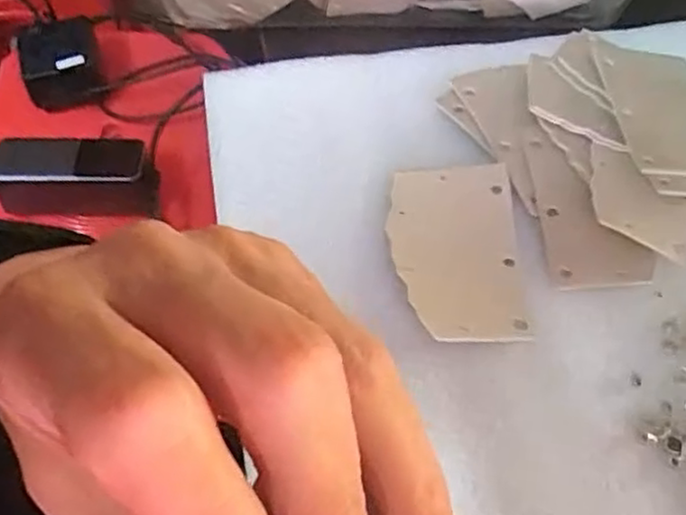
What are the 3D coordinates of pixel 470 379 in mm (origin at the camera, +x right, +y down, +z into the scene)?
(50, 48, 274)

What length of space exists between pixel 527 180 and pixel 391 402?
21.4cm

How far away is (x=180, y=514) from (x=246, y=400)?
0.064 feet

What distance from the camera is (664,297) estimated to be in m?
0.295

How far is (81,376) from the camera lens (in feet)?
0.368

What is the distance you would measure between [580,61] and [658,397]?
0.549 feet

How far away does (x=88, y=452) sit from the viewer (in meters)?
0.105

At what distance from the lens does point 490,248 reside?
11.86 inches

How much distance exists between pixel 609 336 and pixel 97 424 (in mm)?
233

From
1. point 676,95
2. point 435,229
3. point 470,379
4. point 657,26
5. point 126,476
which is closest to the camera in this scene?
point 126,476

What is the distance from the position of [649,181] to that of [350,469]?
23.6 cm

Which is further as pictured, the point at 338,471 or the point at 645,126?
the point at 645,126

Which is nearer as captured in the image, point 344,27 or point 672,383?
point 672,383

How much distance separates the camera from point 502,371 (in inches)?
10.89

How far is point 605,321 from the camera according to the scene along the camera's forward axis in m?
0.291

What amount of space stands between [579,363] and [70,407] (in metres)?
0.220

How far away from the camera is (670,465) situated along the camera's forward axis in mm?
260

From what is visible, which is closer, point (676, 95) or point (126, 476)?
point (126, 476)

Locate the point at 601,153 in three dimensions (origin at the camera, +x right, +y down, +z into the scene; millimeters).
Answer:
(119, -48, 323)

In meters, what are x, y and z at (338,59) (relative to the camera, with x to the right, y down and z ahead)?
(-0.002, -0.102, 0.362)

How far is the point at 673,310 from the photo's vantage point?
0.292 m

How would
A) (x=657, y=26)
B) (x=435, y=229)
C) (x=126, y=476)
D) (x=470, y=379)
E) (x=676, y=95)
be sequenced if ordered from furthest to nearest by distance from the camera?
(x=657, y=26)
(x=676, y=95)
(x=435, y=229)
(x=470, y=379)
(x=126, y=476)

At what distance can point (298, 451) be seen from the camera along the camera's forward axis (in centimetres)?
11.6
